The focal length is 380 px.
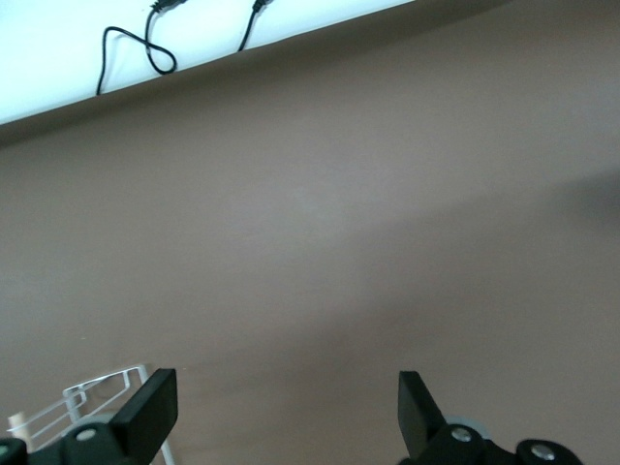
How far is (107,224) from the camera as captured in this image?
60.5 cm

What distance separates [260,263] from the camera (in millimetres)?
593

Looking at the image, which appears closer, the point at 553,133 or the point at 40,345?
the point at 553,133

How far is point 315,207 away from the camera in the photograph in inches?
23.21

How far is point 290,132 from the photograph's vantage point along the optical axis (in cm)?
59.2

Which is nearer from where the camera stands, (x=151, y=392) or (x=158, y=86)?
(x=151, y=392)

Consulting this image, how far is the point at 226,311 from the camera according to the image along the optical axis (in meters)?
0.595

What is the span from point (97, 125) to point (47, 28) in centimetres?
17.6

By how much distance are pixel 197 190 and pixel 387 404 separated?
0.450 m

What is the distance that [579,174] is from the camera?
1.869 ft

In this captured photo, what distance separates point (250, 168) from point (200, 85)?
15.7cm

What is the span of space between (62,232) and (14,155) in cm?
15.2

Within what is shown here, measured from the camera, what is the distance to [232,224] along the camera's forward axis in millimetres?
596

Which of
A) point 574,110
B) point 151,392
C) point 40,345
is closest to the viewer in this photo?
point 151,392

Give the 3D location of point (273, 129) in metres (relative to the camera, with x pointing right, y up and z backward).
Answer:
(-0.062, 0.170, -0.593)

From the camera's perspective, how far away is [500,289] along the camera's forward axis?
0.575m

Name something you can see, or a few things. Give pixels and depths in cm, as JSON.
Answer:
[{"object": "rack", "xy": [92, 397], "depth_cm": 60.3}]

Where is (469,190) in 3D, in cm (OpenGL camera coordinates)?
(24.1, 7.2, -57.8)
